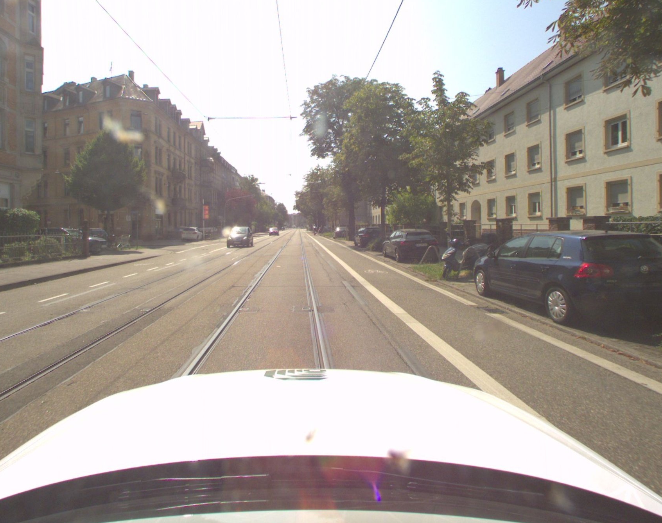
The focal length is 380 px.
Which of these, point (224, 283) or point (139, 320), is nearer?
point (139, 320)

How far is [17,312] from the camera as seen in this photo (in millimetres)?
6702

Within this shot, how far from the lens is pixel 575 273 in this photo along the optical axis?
6359mm

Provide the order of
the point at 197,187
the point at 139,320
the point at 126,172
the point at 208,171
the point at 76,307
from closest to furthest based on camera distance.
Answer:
1. the point at 139,320
2. the point at 76,307
3. the point at 126,172
4. the point at 197,187
5. the point at 208,171

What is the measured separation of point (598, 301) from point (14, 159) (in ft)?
88.9

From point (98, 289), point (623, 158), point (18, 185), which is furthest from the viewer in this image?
point (18, 185)

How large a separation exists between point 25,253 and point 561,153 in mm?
27822

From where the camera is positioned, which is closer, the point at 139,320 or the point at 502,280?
the point at 139,320

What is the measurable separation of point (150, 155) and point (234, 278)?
118 feet

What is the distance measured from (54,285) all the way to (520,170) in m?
27.7

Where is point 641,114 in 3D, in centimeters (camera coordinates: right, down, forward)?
(1357, -648, 1788)

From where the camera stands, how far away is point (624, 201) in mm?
19431

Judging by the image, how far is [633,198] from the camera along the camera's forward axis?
61.2 feet

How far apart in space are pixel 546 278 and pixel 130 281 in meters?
10.2

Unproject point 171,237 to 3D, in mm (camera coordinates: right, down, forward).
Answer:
(-20739, -3043, 46863)

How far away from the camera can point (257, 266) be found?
1460 cm

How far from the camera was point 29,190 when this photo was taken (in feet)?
68.1

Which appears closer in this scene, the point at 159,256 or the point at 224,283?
the point at 224,283

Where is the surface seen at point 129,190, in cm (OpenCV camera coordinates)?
(-1470, -501, 2574)

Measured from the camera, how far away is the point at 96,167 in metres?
24.4

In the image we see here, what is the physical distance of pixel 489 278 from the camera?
8.97m

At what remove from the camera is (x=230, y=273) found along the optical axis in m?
12.5

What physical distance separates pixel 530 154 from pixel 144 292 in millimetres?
25708
